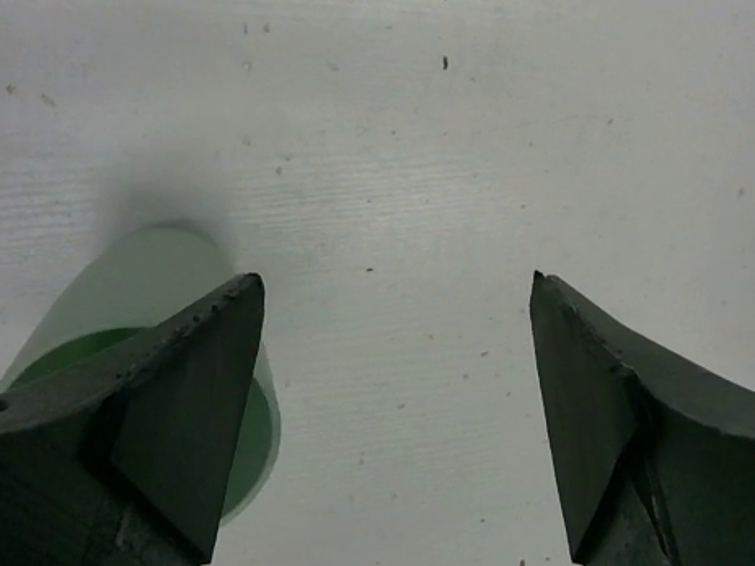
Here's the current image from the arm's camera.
Report fingertip-to-green cup near (141, 302) range.
(a) 6.6 inches (b) 13.4 inches (c) 3.3 inches (d) 1.6 inches
c
